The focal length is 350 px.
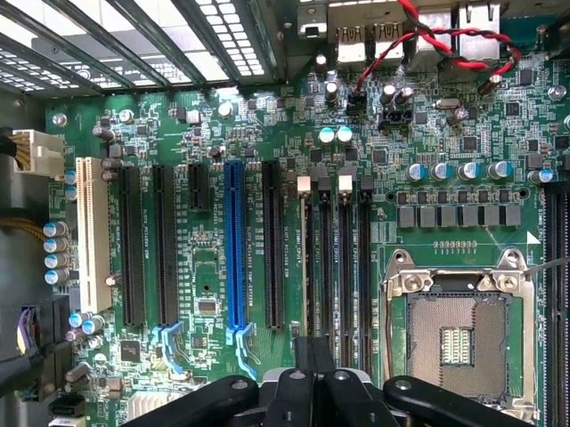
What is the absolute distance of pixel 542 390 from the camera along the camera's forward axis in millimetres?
180

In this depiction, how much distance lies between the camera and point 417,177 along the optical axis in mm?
177

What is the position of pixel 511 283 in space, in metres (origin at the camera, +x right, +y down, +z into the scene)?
(0.116, 0.034, 0.177)

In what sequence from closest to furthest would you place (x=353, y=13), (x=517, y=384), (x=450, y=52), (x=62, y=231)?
(x=450, y=52)
(x=353, y=13)
(x=517, y=384)
(x=62, y=231)

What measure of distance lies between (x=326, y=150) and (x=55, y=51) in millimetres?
135

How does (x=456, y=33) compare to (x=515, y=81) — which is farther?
(x=515, y=81)

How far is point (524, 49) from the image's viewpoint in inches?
6.78

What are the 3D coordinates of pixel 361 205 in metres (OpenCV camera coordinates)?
(0.041, -0.007, 0.187)

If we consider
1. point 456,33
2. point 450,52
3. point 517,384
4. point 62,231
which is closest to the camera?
point 450,52

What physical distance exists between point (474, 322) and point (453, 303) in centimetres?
1.4

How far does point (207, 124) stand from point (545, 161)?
7.05 inches

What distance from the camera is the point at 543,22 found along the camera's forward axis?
0.542ft

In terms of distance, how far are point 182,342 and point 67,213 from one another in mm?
102

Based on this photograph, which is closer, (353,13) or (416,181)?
(353,13)

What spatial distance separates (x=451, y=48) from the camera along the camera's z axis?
0.156 m

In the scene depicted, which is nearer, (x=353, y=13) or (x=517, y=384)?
(x=353, y=13)

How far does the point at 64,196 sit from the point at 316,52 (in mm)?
167

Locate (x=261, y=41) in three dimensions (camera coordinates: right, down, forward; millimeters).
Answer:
(-9, -73, 144)

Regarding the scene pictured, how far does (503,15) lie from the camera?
160 millimetres

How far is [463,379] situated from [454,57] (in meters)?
0.166

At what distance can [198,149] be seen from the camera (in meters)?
0.198

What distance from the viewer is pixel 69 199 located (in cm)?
20.0

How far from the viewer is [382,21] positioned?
165 millimetres
